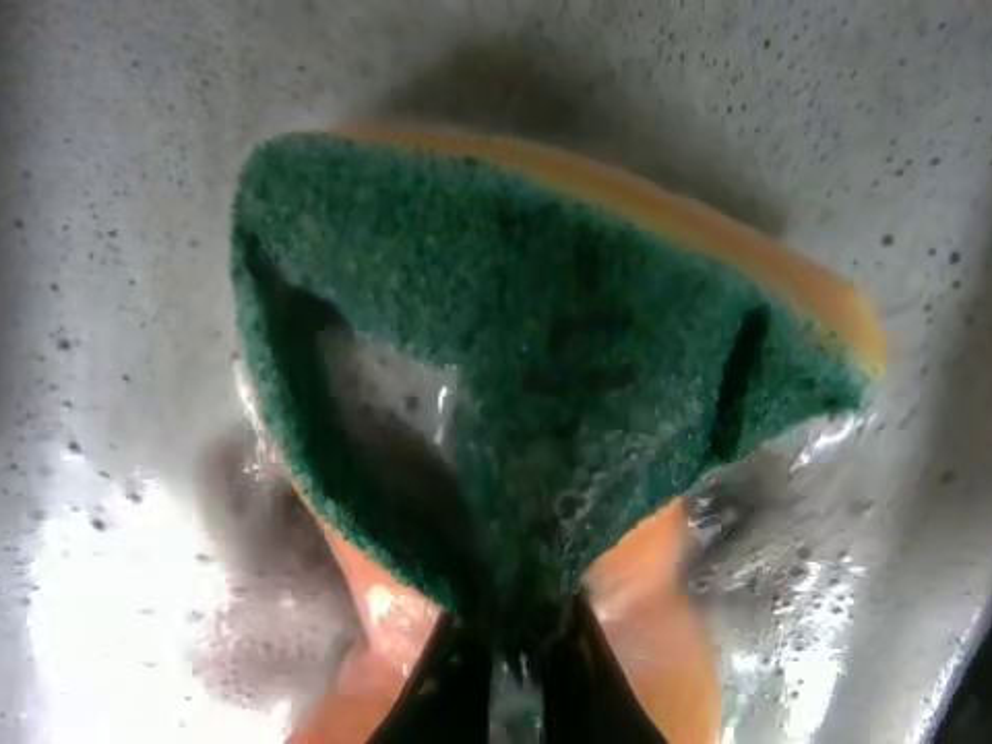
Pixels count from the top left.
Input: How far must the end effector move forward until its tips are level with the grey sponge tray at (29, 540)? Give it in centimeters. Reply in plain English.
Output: Roughly 1.0 centimeters ahead of the tips.
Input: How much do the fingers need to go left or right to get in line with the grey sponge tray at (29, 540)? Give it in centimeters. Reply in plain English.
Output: It comes to 7.6 centimeters left.
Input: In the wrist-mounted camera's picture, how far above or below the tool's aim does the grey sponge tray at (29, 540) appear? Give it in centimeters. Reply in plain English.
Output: Shift 0.3 centimeters up to line up.
